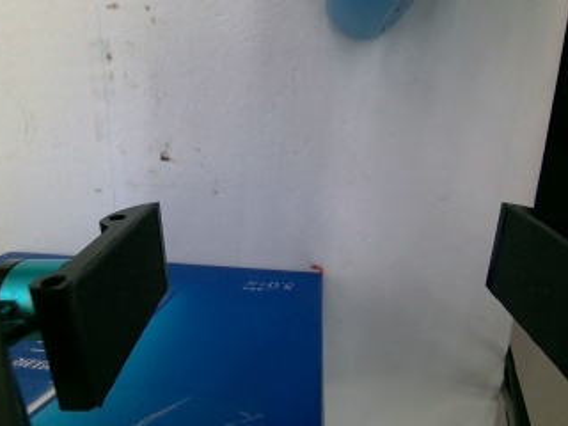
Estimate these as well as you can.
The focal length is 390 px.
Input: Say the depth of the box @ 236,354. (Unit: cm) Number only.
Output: 18.4
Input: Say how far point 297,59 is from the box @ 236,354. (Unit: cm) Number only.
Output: 18.3
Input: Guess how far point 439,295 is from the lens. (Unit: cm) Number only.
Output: 27.9
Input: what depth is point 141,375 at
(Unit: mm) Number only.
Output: 167
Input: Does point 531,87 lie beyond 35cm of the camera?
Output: no
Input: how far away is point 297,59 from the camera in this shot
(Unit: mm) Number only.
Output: 251
